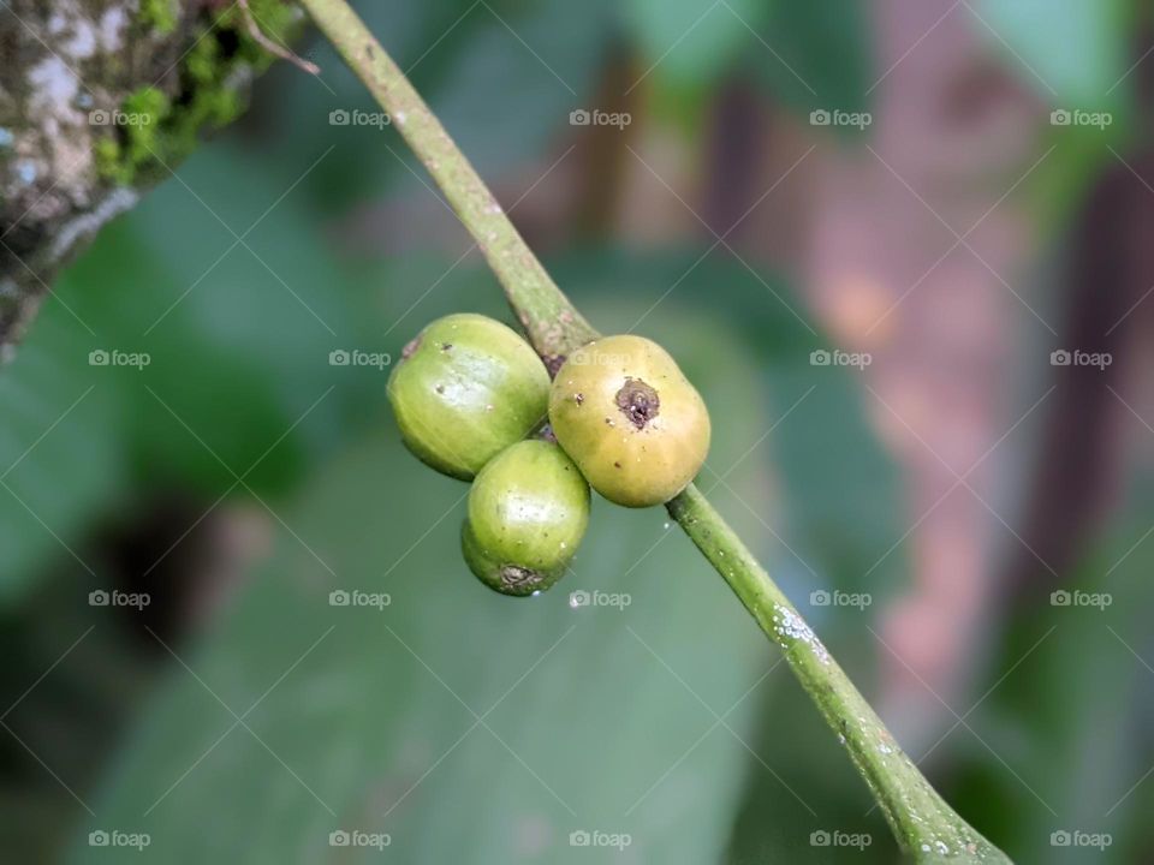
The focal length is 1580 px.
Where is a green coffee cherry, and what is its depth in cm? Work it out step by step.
Pixel: (630, 419)
Edge pixels: (583, 346), (676, 494)
Apparent size = sqrt((676 - 583)^2 + (494 - 346)^2) = 175 px
True size: about 1.3 cm
Depth = focal length * true size / apparent size = 1580 * 1.3 / 175 = 11.7 cm
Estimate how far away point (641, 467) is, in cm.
11.6
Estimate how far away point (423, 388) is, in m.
0.127
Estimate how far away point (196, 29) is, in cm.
15.2
